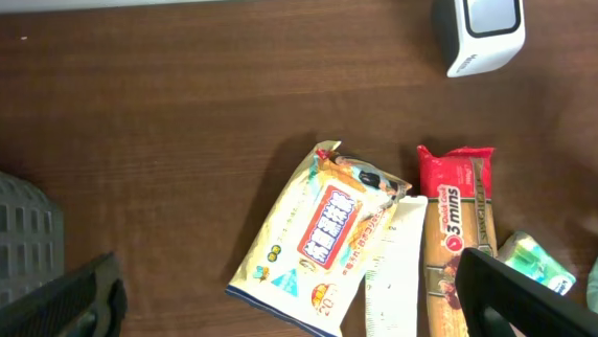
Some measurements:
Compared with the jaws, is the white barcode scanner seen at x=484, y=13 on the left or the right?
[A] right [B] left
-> [A]
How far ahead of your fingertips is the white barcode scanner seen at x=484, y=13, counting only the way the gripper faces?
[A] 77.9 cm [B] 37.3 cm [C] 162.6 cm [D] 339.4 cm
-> [B]
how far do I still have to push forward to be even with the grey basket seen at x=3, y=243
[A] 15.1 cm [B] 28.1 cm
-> [A]
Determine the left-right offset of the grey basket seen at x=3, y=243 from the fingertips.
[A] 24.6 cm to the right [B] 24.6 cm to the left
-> [B]
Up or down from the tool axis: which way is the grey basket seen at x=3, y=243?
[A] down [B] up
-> [A]
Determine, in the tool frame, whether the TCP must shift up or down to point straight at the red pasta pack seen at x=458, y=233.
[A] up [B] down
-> [B]
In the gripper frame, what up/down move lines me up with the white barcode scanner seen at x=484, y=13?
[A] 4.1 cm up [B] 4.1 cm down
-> [A]
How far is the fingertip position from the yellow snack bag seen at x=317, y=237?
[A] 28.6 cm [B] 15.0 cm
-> [A]
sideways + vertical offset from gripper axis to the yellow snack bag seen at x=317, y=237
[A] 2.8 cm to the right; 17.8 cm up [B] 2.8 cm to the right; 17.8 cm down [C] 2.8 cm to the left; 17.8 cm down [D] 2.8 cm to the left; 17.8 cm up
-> [B]
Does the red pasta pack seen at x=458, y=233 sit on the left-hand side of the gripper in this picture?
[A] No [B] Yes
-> [A]
